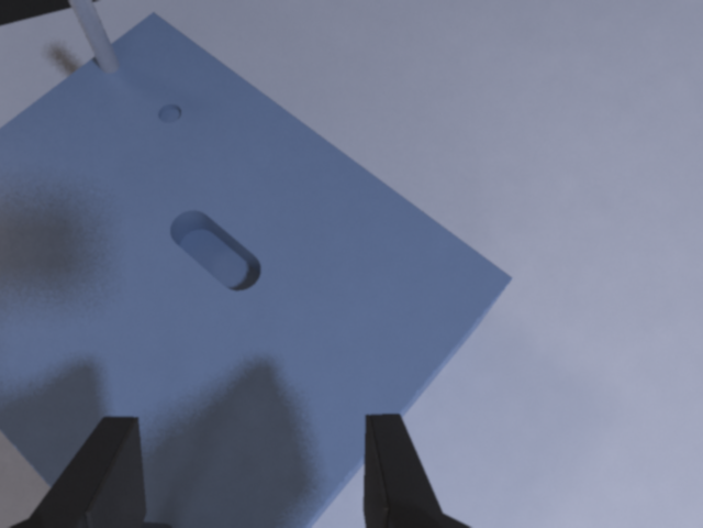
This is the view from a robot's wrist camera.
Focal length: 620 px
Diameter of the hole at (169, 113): 0.3 inches
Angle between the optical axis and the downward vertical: 24 deg
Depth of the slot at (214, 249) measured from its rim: 0.6 inches
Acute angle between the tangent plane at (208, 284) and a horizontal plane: 0 deg
